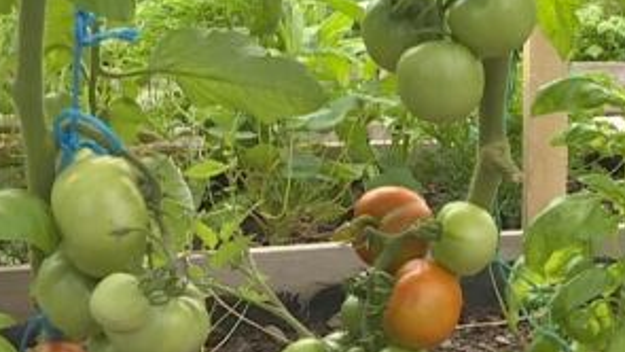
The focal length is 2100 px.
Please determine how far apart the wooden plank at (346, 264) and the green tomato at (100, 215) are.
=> Approximately 0.89 m.
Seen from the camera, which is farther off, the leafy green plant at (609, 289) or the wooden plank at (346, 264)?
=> The wooden plank, it's more distant.
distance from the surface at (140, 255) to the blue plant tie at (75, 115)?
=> That's roughly 0.12 m.
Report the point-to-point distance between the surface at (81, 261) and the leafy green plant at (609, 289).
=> Around 0.50 m.
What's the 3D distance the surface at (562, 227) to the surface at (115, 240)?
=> They're about 0.45 m apart.
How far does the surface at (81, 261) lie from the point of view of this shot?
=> Close to 1.47 m.
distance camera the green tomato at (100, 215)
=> It's about 1.45 m away.
